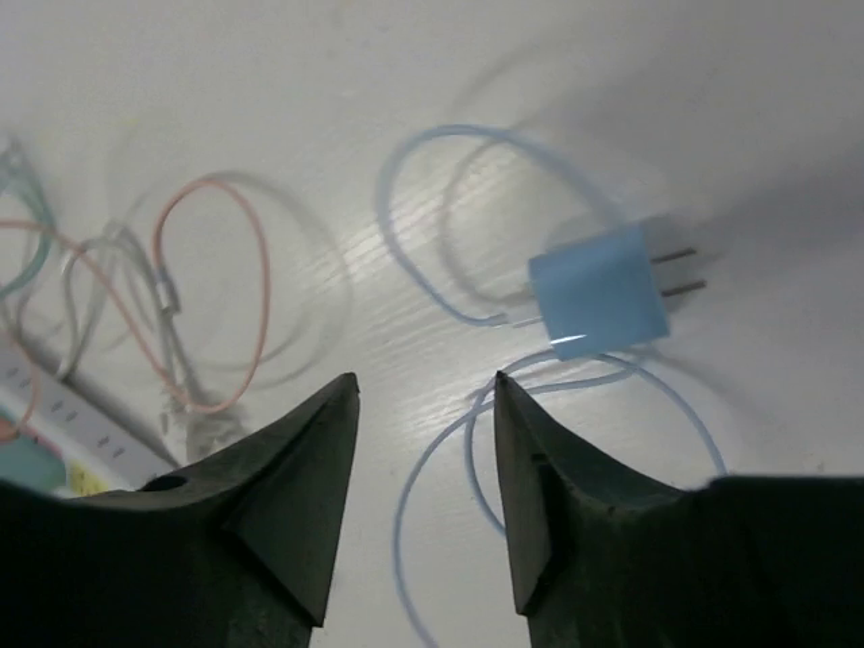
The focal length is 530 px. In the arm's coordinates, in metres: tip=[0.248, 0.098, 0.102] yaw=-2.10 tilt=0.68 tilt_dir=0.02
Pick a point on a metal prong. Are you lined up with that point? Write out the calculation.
Metal prong: pixel (697, 284)
Spot straight below the gripper: (515, 304)
Offset right in the image ≈ 0.071 m
Offset up in the image ≈ 0.016 m
Image right, in the arm's axes = (cos(yaw), sin(yaw)) = (cos(-2.10), sin(-2.10)) = (-0.505, -0.863)
Image up, in the arm's axes = (-sin(yaw), cos(yaw)) = (0.863, -0.505)
Move = offset right · image right + offset up · image up = 0.071 · (-0.505, -0.863) + 0.016 · (0.863, -0.505) = (-0.022, -0.069) m
New position = tip + move = (0.248, 0.098) + (-0.022, -0.069) = (0.226, 0.029) m
Distance to move = √((-0.022)² + (-0.069)²) = 0.072 m
Lined up (within 0.02 m)? 0.072 ≥ 0.02, so no
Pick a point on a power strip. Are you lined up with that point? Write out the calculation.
Power strip: pixel (103, 458)
Spot straight below the gripper: (515, 304)
Offset right in the image ≈ -0.251 m
Offset up in the image ≈ -0.119 m
Image right, in the arm's axes = (cos(yaw), sin(yaw)) = (cos(-2.10), sin(-2.10)) = (-0.505, -0.863)
Image up, in the arm's axes = (-sin(yaw), cos(yaw)) = (0.863, -0.505)
Move = offset right · image right + offset up · image up = -0.251 · (-0.505, -0.863) + (-0.119) · (0.863, -0.505) = (0.024, 0.277) m
New position = tip + move = (0.248, 0.098) + (0.024, 0.277) = (0.272, 0.375) m
Distance to move = √(0.024² + 0.277²) = 0.278 m
Lined up (within 0.02 m)? 0.278 ≥ 0.02, so no
